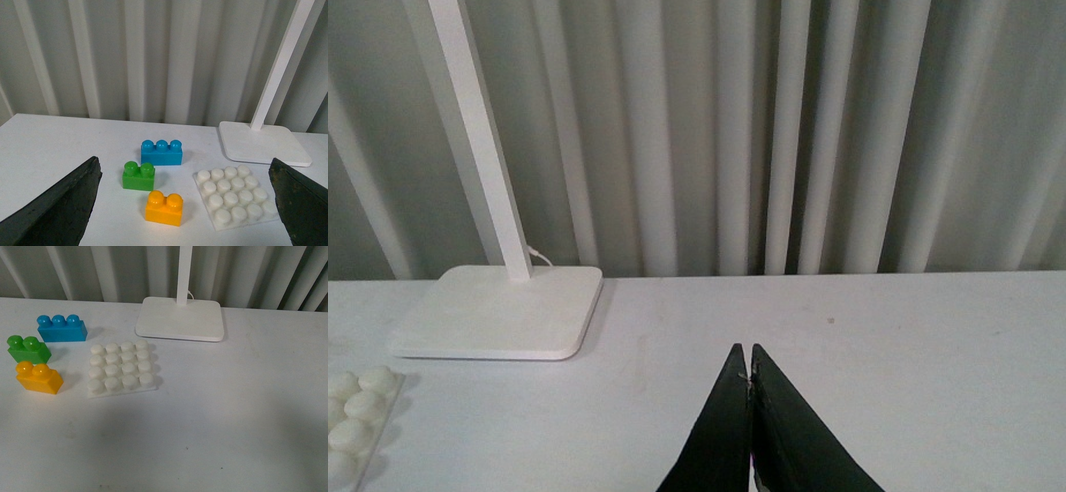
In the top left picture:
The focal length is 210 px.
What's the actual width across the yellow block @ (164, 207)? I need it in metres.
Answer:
Approx. 0.063 m.
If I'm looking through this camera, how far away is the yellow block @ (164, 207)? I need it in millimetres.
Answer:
Approx. 354 mm.
